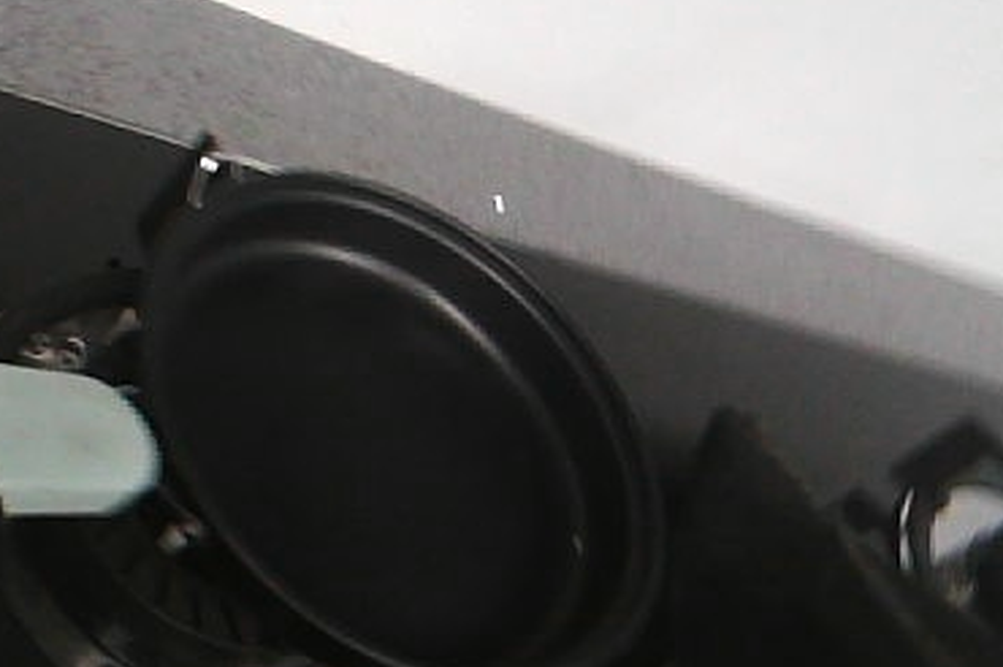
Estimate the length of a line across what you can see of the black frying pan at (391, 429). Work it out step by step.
Physical size: about 16.1 cm
Edge pixels: (197, 209), (602, 665)
Size in pixels = sqrt((602 - 197)^2 + (665 - 209)^2) = 610 px
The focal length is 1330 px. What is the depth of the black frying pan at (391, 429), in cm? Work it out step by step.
Depth = focal length * physical size / size in pixels = 1330 * 16.1 / 610 = 35.1 cm
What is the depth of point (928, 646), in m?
0.08
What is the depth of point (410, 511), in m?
0.36
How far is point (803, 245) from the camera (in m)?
0.77
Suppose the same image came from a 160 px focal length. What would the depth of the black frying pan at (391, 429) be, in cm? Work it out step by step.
Depth = focal length * physical size / size in pixels = 160 * 16.1 / 610 = 4.2 cm
